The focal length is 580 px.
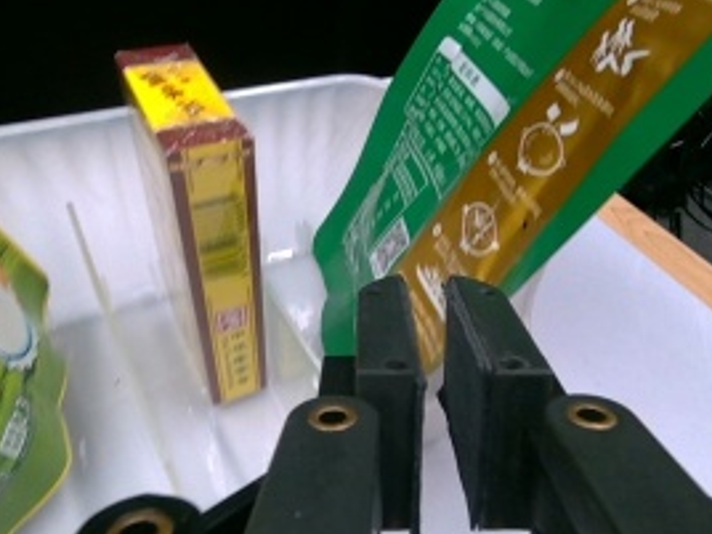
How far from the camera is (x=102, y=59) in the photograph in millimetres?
1037

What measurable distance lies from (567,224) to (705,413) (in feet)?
0.618

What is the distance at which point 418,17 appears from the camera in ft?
4.302

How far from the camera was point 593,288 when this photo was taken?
12.45 inches

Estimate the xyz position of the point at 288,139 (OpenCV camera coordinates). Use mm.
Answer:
(-31, -58, 268)

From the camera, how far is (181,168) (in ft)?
0.507

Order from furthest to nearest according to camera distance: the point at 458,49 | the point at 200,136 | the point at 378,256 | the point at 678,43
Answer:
the point at 378,256
the point at 458,49
the point at 200,136
the point at 678,43

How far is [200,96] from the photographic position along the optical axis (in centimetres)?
16.9

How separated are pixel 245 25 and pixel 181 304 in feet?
3.385

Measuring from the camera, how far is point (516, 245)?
148 mm

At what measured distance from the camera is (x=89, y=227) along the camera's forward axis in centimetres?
24.5

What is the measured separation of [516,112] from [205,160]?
85mm

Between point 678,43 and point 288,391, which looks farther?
point 288,391

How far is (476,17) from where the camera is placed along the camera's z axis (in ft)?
0.589

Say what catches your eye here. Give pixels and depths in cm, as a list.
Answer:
- green pouch (556, 112): 14.3 cm

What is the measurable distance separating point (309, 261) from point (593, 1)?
19.6cm

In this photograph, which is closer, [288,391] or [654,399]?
[288,391]

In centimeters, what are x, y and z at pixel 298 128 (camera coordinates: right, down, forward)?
(-2.6, -6.3, 26.7)
